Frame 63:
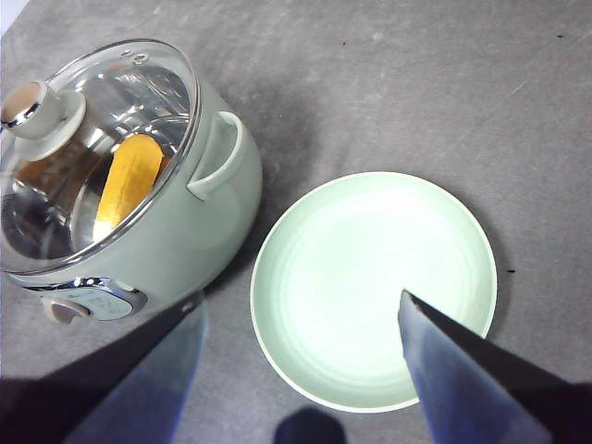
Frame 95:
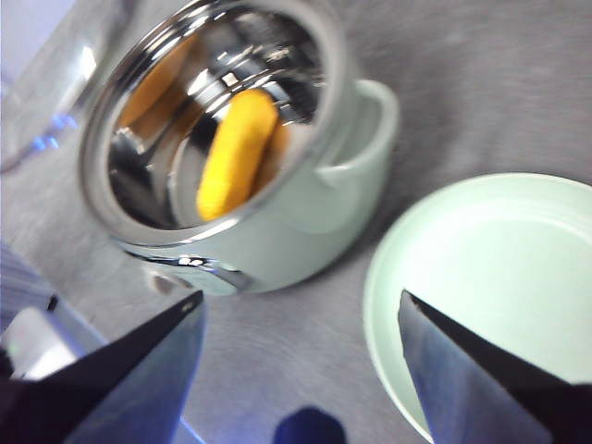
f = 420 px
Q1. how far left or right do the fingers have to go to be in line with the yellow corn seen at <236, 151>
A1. 5.6 cm left

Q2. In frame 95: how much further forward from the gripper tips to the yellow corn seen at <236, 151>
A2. 23.4 cm

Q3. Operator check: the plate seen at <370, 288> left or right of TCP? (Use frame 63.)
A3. Right

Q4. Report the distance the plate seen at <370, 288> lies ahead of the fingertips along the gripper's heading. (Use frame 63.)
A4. 19.0 cm

